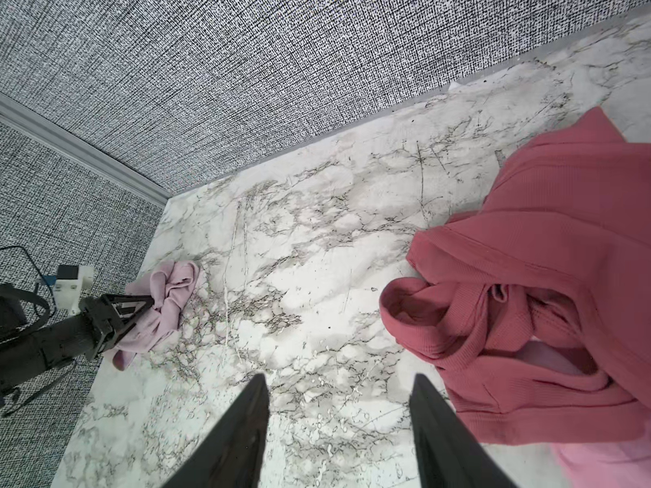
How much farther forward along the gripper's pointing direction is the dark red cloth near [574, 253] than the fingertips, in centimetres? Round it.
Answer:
9
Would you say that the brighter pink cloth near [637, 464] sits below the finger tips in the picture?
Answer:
yes
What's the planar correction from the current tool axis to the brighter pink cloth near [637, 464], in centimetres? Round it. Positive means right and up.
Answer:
(17, -9)
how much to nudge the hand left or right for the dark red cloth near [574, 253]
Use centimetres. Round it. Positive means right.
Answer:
15
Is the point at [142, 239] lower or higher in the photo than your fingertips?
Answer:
higher
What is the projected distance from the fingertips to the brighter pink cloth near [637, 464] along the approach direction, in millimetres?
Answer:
20
